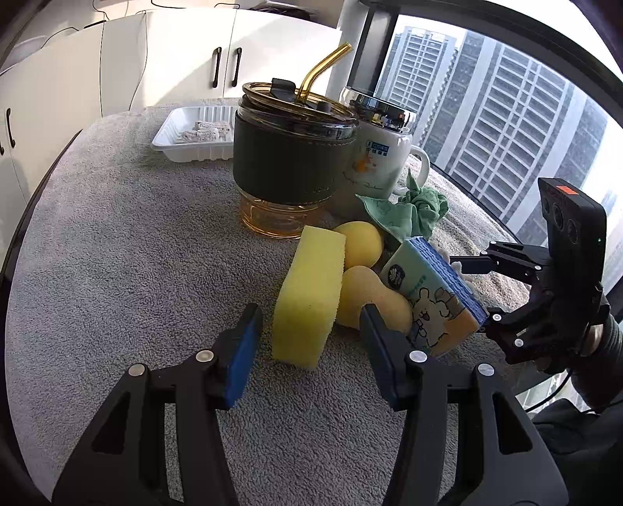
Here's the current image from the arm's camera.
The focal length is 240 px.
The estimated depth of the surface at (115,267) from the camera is 137 mm.
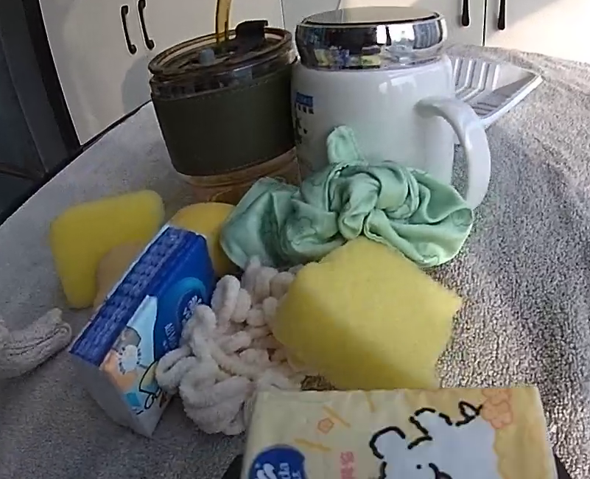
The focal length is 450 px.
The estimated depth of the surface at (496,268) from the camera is 217 mm.
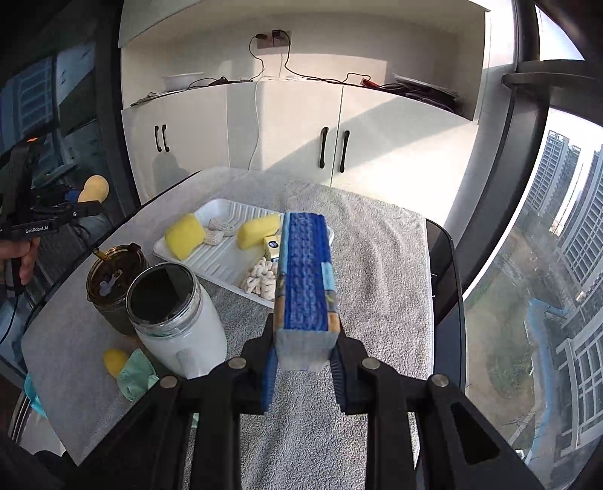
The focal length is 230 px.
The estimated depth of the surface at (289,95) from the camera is 543 mm.
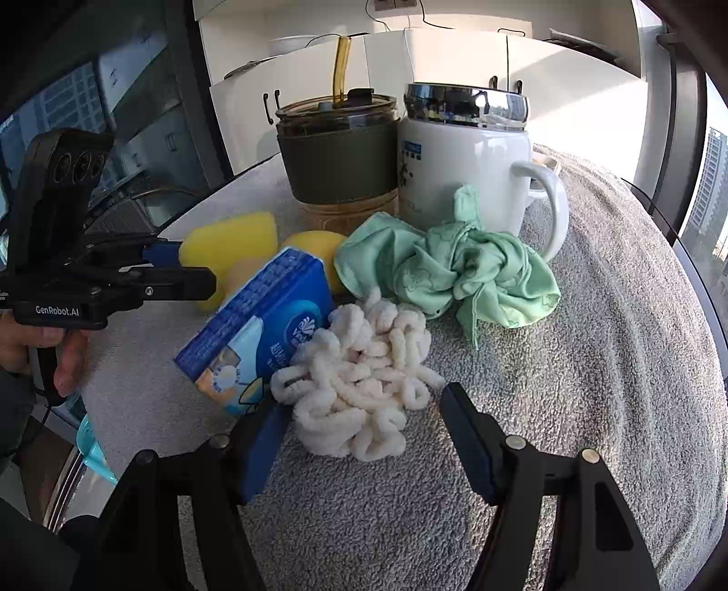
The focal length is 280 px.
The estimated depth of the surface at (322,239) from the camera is 156 mm.
